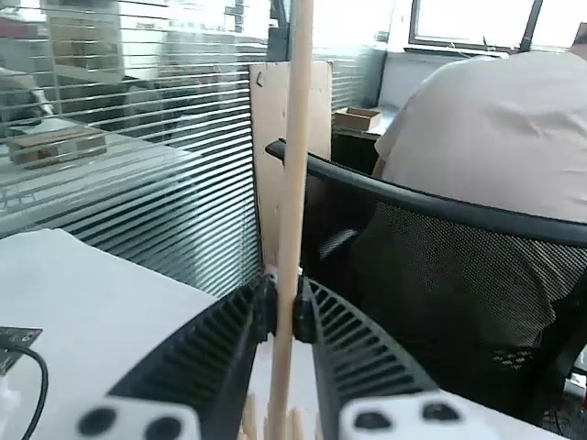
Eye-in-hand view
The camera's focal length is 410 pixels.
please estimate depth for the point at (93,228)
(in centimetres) Somewhere near 86.2 centimetres.
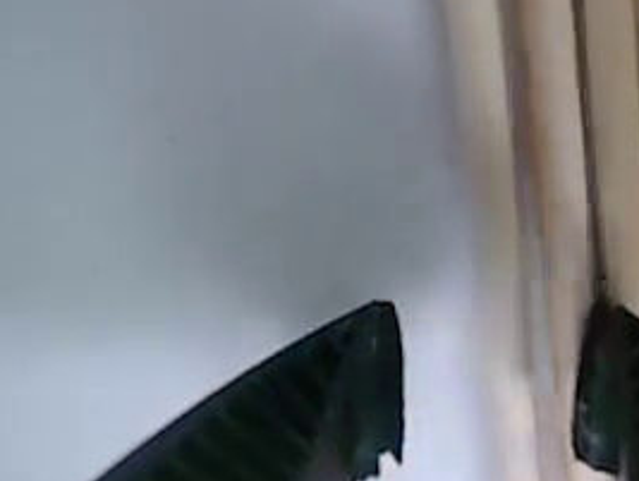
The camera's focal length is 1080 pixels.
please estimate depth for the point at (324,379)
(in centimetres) Somewhere near 11.6 centimetres.
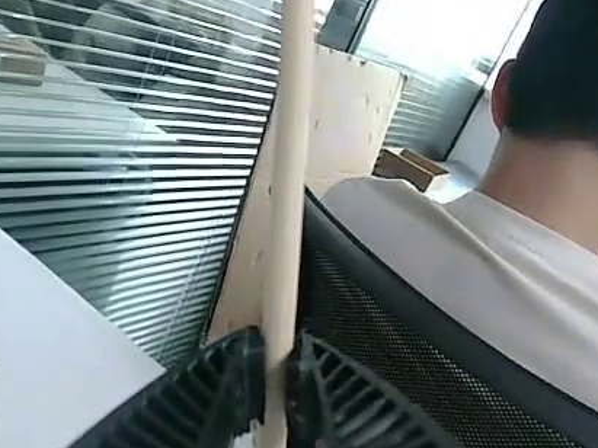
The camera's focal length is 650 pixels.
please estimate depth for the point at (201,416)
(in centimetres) Somewhere near 10.6 centimetres.
